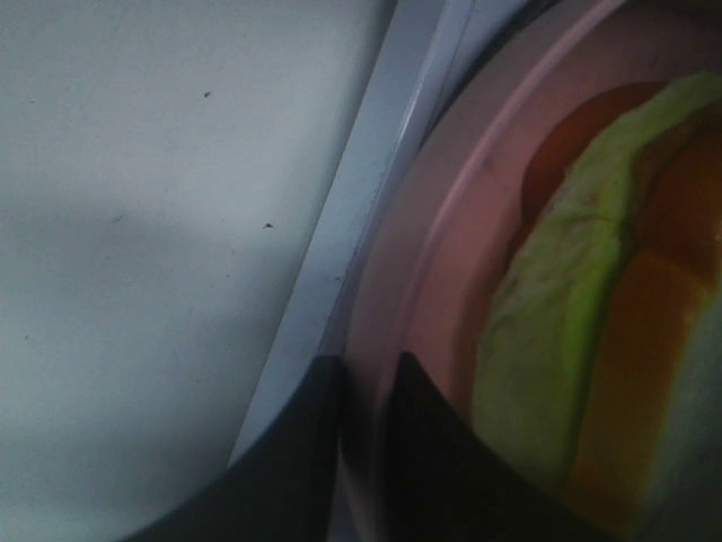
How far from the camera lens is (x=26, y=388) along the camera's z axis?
171 millimetres

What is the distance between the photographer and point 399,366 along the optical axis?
0.108 meters

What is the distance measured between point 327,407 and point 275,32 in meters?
0.131

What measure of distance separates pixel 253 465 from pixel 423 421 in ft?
0.090

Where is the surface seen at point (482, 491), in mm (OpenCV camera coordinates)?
(15, 30, 70)

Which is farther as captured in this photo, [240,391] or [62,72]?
[240,391]

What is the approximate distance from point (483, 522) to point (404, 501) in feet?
0.098

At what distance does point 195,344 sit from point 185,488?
54 millimetres

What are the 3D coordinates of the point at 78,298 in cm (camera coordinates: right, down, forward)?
(-8.6, 1.5, 17.2)

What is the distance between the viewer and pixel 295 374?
5.68 inches

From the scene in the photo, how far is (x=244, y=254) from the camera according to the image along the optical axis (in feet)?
0.634

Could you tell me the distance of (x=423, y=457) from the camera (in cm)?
8.0

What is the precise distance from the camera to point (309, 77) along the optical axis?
189 millimetres

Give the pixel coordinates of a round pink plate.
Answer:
(451, 226)

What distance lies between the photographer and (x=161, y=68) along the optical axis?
0.551 ft

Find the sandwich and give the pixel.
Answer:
[554, 339]

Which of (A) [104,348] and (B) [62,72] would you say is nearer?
(B) [62,72]

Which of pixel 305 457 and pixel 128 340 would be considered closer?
pixel 305 457

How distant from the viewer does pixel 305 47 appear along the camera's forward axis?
0.186 m
